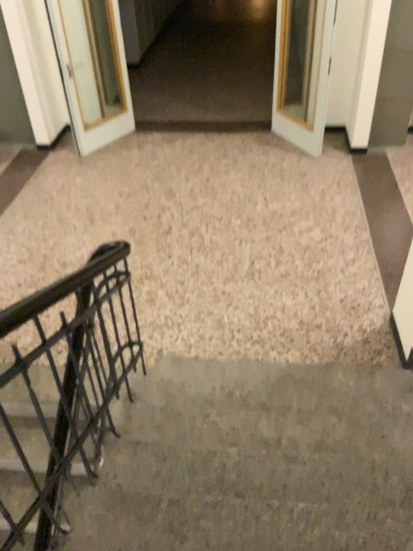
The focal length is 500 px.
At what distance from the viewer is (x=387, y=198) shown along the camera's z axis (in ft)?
16.4

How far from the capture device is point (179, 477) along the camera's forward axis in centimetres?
207

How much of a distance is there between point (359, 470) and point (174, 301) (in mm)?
2079

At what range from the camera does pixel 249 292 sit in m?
3.95

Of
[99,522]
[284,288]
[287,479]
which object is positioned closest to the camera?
[99,522]

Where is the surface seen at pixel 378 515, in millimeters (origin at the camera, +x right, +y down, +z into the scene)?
(626, 871, 1849)

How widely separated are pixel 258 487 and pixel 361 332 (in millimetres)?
1827

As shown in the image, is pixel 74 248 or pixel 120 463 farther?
pixel 74 248

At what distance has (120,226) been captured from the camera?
471cm

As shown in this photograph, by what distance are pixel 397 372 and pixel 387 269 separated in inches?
49.4

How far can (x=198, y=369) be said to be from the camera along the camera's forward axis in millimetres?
3108

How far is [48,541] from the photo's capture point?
5.69ft

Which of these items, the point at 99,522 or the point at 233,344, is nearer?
the point at 99,522

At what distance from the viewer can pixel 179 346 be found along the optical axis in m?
3.48

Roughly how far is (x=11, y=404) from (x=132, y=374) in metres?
0.92

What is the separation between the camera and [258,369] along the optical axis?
10.2 feet

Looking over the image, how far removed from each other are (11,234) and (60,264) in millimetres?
732

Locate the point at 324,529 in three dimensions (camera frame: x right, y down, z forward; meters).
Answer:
(0.41, 0.88, 1.77)

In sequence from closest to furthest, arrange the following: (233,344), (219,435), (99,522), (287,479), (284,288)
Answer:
1. (99,522)
2. (287,479)
3. (219,435)
4. (233,344)
5. (284,288)

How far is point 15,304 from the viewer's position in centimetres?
184

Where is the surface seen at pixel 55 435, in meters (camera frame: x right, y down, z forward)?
(-0.68, 0.72, 2.27)

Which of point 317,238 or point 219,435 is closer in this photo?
point 219,435

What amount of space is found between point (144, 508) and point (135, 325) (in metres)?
0.88
